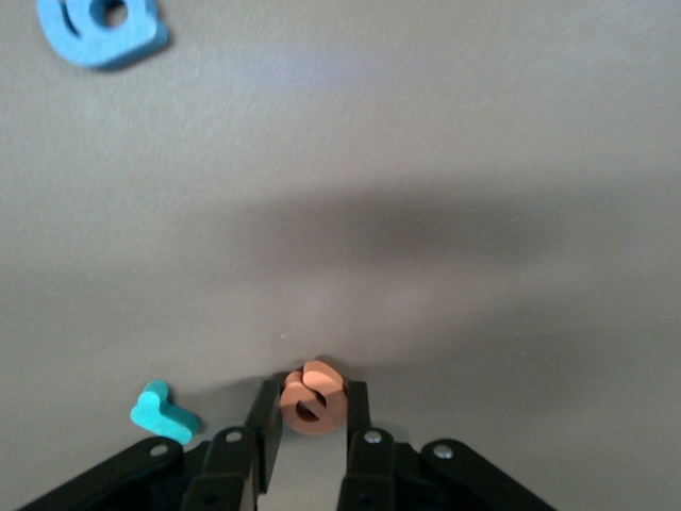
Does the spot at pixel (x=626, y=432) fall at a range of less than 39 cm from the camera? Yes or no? Yes
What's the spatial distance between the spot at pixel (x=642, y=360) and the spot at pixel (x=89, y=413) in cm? 22.6 cm
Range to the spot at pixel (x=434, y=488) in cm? 10.3 cm
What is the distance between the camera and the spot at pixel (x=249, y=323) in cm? 15.8 cm
